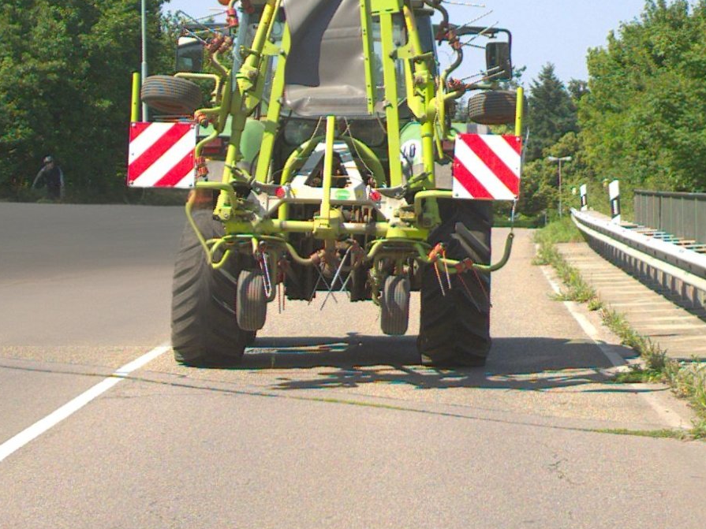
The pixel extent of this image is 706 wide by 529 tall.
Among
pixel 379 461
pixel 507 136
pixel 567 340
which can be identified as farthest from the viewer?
pixel 567 340

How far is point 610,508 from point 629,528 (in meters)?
0.69

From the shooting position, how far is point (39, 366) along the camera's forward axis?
19.8m

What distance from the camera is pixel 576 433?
594 inches

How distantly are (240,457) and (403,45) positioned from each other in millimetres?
4427

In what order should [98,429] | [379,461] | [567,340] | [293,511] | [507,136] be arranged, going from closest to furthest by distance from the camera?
[293,511] → [379,461] → [98,429] → [507,136] → [567,340]

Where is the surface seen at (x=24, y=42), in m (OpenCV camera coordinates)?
(-8.39, -5.62, 68.92)

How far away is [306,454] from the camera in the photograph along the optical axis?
547 inches

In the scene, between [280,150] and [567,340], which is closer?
[280,150]

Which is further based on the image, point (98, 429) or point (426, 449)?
point (98, 429)

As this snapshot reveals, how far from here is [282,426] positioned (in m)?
15.5

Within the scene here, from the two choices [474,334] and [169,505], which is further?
[474,334]

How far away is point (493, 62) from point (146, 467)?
16.0 ft

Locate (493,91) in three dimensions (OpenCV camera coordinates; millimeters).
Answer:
(919, -1129, 17644)

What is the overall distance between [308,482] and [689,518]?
2104 mm

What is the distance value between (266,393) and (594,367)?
3159 mm

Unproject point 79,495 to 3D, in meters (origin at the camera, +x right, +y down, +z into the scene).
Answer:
(-1.26, 1.05, 12.44)

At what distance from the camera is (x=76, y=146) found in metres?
73.1

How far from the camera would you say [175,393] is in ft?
57.7

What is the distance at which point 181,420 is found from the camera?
1576cm

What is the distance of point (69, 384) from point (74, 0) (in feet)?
170

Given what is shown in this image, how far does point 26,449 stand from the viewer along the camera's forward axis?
554 inches

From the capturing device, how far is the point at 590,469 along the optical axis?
13.3 metres
